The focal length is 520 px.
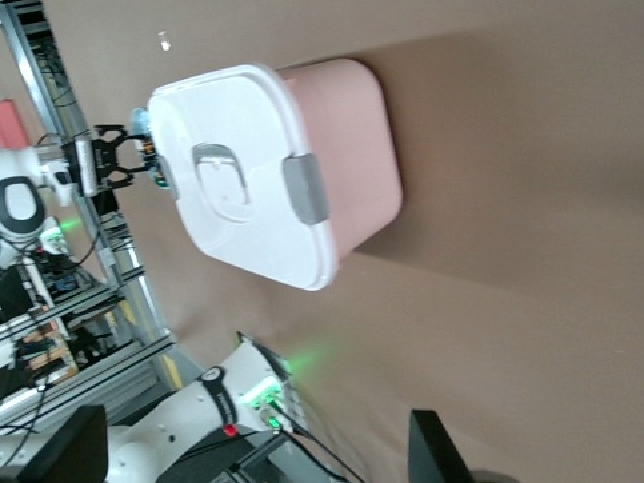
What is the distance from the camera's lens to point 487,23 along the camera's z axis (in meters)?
0.436

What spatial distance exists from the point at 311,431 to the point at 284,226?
0.717 meters

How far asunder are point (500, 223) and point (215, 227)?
0.343 meters

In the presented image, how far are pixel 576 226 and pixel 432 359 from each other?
0.960ft

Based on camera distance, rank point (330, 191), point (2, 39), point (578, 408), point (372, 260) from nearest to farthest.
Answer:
1. point (330, 191)
2. point (578, 408)
3. point (372, 260)
4. point (2, 39)

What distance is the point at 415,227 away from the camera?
0.603 meters

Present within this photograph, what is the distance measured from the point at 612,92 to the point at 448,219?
21.0cm

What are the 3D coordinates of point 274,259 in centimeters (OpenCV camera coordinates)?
(-5.3, 2.0, 56.4)

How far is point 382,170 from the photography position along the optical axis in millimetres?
548

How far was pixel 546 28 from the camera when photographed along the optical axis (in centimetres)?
40.2

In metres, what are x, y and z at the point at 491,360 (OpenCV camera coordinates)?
(0.193, 0.136, 0.599)

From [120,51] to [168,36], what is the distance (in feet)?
0.835

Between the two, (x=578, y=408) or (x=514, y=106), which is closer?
(x=514, y=106)

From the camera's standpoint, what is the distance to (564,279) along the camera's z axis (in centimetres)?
48.3

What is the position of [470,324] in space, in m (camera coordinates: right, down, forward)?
(0.169, 0.096, 0.602)

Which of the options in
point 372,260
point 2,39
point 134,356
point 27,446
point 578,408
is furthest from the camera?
point 2,39

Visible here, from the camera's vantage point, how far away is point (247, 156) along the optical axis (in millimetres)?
522

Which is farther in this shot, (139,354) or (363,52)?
(139,354)

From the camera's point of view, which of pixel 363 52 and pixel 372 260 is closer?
pixel 363 52

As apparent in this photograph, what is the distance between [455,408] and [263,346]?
522mm

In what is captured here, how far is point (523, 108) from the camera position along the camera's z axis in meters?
0.445

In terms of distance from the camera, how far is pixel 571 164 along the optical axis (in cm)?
43.3

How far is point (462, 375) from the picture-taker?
65.0 centimetres
